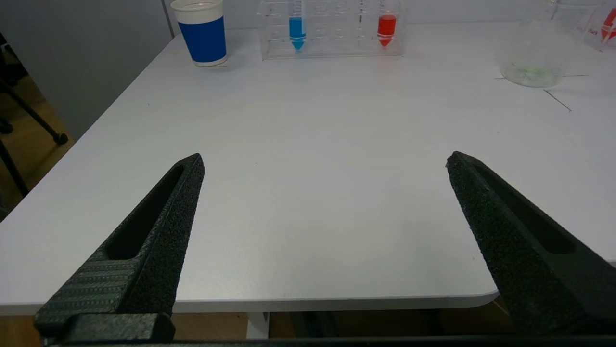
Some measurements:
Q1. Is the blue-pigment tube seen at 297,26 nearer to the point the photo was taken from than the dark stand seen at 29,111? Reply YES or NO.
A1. YES

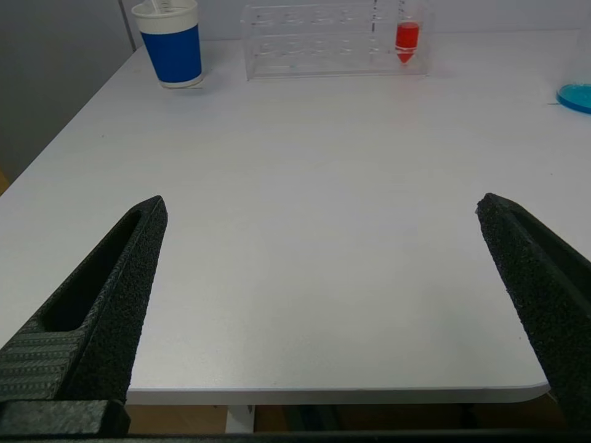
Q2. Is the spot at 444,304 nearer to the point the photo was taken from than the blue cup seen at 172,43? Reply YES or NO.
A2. YES

